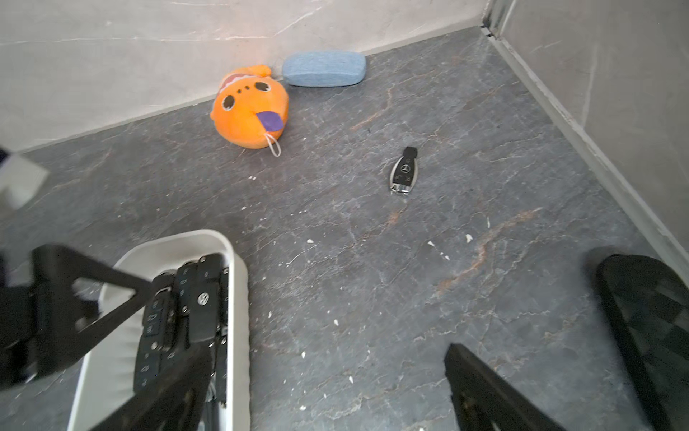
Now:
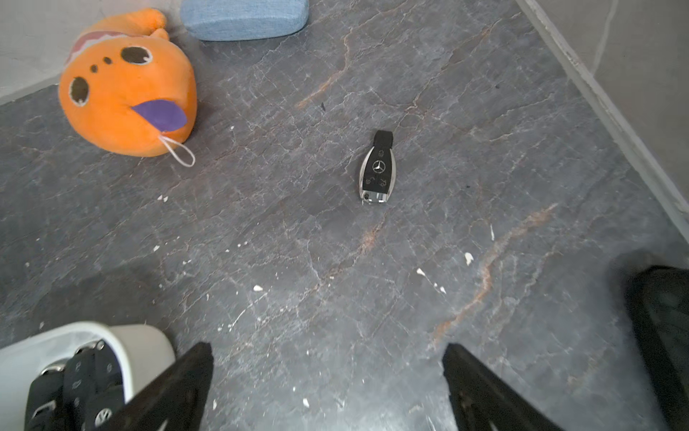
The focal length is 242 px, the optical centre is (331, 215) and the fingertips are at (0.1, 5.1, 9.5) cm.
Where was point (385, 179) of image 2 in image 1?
[409, 177]
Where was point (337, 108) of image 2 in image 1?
[378, 132]
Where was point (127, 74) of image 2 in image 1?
[256, 95]
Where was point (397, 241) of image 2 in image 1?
[415, 221]
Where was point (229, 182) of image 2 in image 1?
[298, 172]
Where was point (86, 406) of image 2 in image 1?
[190, 292]
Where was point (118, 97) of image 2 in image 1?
[249, 107]
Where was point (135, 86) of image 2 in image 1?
[259, 102]
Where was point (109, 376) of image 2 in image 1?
[206, 279]
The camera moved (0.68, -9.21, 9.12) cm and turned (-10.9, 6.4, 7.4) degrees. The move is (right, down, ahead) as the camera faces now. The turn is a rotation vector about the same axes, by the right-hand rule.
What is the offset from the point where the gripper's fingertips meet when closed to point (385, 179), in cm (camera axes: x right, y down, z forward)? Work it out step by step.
Same point in image 1: (409, 177)
Lens distortion: small
Corrected for the turn = (409, 177) rotated by (10.9, -6.4, -7.4) degrees = (375, 121)
Shift in y = 121 - 179 = -58 px
Pixels from centre = 121 - 215 = -94 px
Depth = (focal length · move down - pixels from centre · move ahead) / shift = (242 · (-9.21) - (-94) · 9.12) / (-58) = (-2228.82 - (-857.28)) / (-58) = -1371.54 / (-58) = 23.6 cm
Right of the camera ≈ 5.3 cm
Down from the camera ≈ -3.3 cm
Offset = (right, down, depth) - fingertips = (5.3, -3.3, 23.6) - (0.1, 5.1, 9.5) = (5.2, -8.4, 14.1) cm
Would closing now pinch that exact spot? no
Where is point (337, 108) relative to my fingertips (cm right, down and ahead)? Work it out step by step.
Same point in image 1: (378, 132)
Lens distortion: small
Corrected for the turn = (378, 132) rotated by (10.9, -6.4, -7.4) degrees = (338, 74)
Shift in y = 74 - 108 = -34 px
Pixels from centre = 74 - 215 = -141 px
Depth = (focal length · move down - pixels from centre · move ahead) / shift = (242 · (-9.21) - (-141) · 9.12) / (-34) = (-2228.82 - (-1285.92)) / (-34) = -942.9 / (-34) = 27.7 cm
Right of the camera ≈ 0.7 cm
Down from the camera ≈ -11.4 cm
Offset = (right, down, depth) - fingertips = (0.7, -11.4, 27.7) - (0.1, 5.1, 9.5) = (0.6, -16.5, 18.2) cm
Would closing now pinch that exact spot? no
